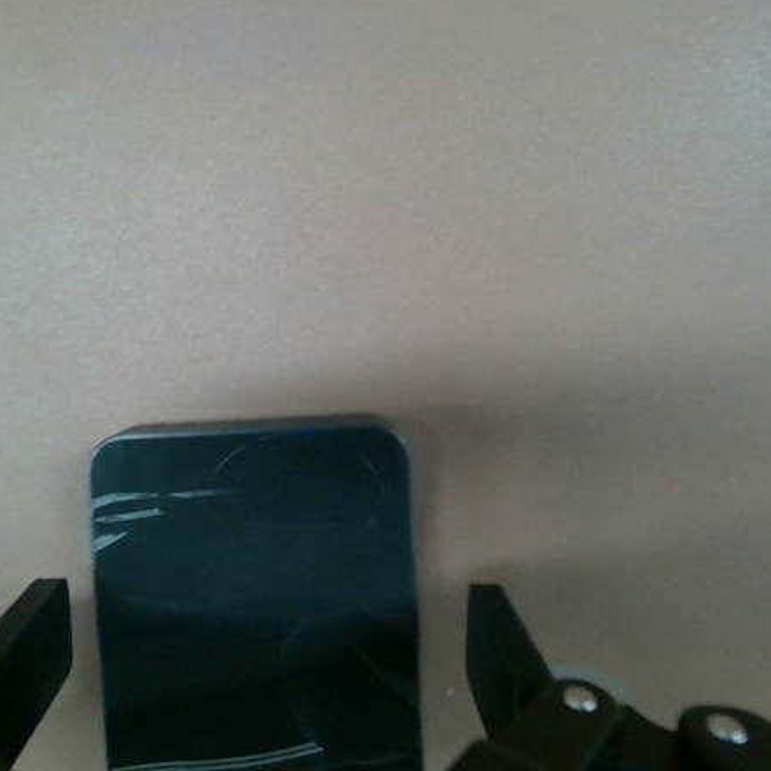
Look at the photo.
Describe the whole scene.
A dark, glossy object that looks like a phone lies on a plain beige-grey surface, with light reflections on its face. Black gripper fingers are visible at the lower left and lower right, and the right one has shiny metal screws. The rest of the surface is empty apart from soft shadows.
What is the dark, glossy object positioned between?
The two black gripper fingers
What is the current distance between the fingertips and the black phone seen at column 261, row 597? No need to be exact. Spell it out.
eleven millimetres
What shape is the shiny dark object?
Rectangle with rounded corners
